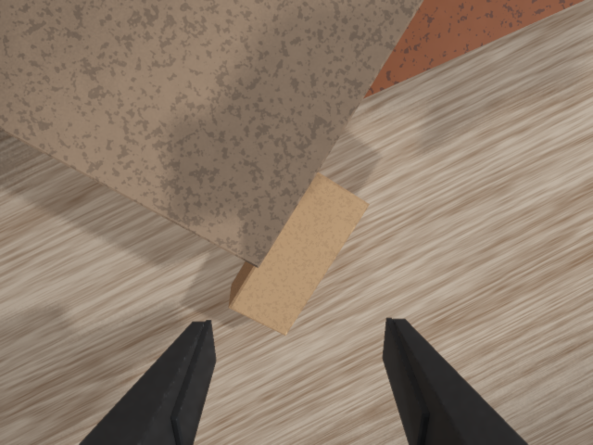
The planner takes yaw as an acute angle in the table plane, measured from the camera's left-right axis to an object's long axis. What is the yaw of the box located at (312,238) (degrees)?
about 58 degrees
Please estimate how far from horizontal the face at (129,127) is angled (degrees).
about 0 degrees
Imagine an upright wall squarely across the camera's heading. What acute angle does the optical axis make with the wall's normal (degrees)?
about 75 degrees
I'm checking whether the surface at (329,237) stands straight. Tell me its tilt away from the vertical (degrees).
about 90 degrees
